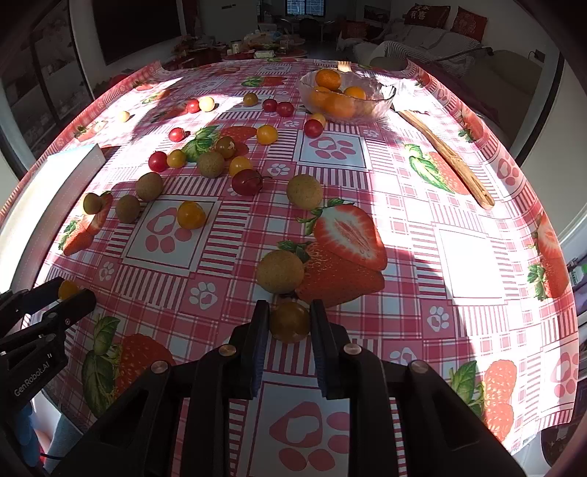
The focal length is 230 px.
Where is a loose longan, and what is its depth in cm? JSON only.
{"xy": [281, 272], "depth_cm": 12.0}
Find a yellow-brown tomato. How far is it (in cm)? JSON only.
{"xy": [290, 322], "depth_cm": 11.1}
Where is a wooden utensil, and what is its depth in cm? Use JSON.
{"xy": [454, 158], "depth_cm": 20.2}
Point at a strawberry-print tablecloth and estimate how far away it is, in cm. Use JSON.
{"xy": [415, 257], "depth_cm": 14.6}
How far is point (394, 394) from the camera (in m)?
0.063
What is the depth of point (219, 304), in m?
0.130
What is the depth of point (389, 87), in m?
0.217
